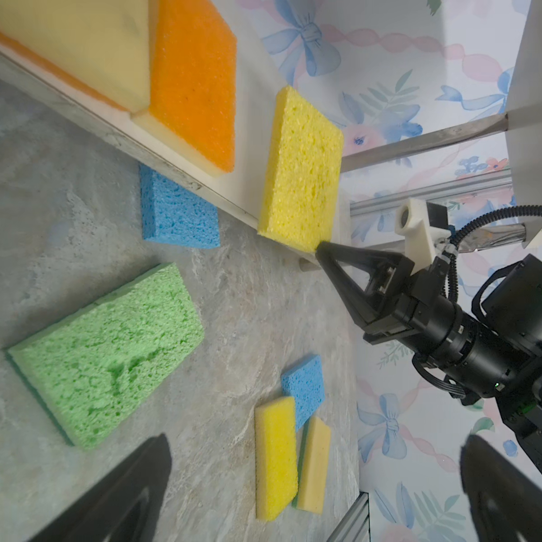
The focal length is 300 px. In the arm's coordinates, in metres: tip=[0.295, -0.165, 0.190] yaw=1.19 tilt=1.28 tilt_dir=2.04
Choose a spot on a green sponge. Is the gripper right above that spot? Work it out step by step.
Green sponge: pixel (97, 362)
Going straight down, the gripper lands at: (5, 430)
Gap right in the image ≈ 0.028 m
Gap up in the image ≈ 0.035 m
Image right, in the arm's axes = (cos(yaw), sin(yaw)) = (cos(1.19), sin(1.19)) = (0.372, 0.928)
Image up, in the arm's axes = (-sin(yaw), cos(yaw)) = (-0.928, 0.372)
Move = gap right × image right + gap up × image up = 0.028 × (0.372, 0.928) + 0.035 × (-0.928, 0.372) = (-0.022, 0.039) m
New position = tip + move = (0.295, -0.165) + (-0.022, 0.039) = (0.273, -0.126) m
Distance to move = √((-0.022)² + 0.039²) = 0.045 m
Lined up (within 0.02 m)? 0.045 ≥ 0.02, so no
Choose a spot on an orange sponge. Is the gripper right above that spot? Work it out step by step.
Orange sponge: pixel (187, 117)
Going straight down, the gripper lands at: (5, 430)
Gap right in the image ≈ 0.009 m
Gap up in the image ≈ 0.172 m
Image right, in the arm's axes = (cos(yaw), sin(yaw)) = (cos(1.19), sin(1.19)) = (0.372, 0.928)
Image up, in the arm's axes = (-sin(yaw), cos(yaw)) = (-0.928, 0.372)
Move = gap right × image right + gap up × image up = 0.009 × (0.372, 0.928) + 0.172 × (-0.928, 0.372) = (-0.156, 0.072) m
New position = tip + move = (0.295, -0.165) + (-0.156, 0.072) = (0.139, -0.093) m
Distance to move = √((-0.156)² + 0.072²) = 0.172 m
Lined up (within 0.02 m)? 0.172 ≥ 0.02, so no
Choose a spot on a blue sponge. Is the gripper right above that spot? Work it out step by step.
Blue sponge: pixel (178, 219)
Going straight down, the gripper lands at: (5, 430)
Gap right in the image ≈ 0.072 m
Gap up in the image ≈ 0.152 m
Image right, in the arm's axes = (cos(yaw), sin(yaw)) = (cos(1.19), sin(1.19)) = (0.372, 0.928)
Image up, in the arm's axes = (-sin(yaw), cos(yaw)) = (-0.928, 0.372)
Move = gap right × image right + gap up × image up = 0.072 × (0.372, 0.928) + 0.152 × (-0.928, 0.372) = (-0.114, 0.123) m
New position = tip + move = (0.295, -0.165) + (-0.114, 0.123) = (0.181, -0.042) m
Distance to move = √((-0.114)² + 0.123²) = 0.168 m
Lined up (within 0.02 m)? 0.168 ≥ 0.02, so no
